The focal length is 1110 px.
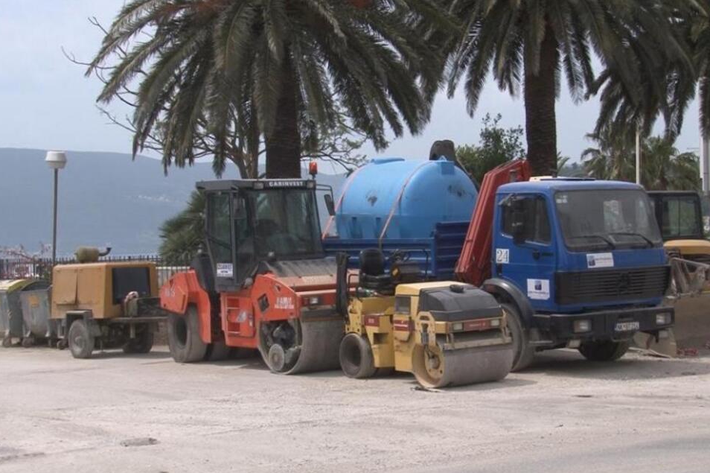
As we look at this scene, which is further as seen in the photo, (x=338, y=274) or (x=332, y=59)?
(x=332, y=59)

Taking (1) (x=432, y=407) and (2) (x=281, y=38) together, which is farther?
(2) (x=281, y=38)

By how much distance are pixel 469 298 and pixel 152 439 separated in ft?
16.7

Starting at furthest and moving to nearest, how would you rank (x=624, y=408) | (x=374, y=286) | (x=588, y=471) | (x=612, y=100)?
1. (x=612, y=100)
2. (x=374, y=286)
3. (x=624, y=408)
4. (x=588, y=471)

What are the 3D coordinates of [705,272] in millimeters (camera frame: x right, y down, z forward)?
(6157, 627, 19492)

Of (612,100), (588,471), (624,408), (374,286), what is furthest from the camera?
(612,100)

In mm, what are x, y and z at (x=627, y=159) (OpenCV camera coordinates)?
(14579, -4097, 59383)

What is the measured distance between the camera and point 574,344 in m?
15.7

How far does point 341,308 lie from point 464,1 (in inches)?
403

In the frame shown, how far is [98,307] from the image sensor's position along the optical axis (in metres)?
21.1

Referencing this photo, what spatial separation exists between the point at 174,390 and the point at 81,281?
7027mm

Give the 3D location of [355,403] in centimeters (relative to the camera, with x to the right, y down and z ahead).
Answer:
(0, 200, 1337)

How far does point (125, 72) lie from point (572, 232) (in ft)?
36.0

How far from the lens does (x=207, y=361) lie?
19.5m

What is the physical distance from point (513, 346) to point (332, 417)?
13.1ft

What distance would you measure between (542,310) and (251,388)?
4175 millimetres

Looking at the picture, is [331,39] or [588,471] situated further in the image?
[331,39]

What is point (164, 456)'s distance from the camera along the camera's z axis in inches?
398

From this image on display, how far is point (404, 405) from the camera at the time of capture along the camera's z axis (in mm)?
13025

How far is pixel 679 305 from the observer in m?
17.9

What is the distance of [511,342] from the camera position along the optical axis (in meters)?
14.7

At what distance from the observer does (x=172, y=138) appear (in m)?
23.0

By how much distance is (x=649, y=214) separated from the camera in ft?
53.1
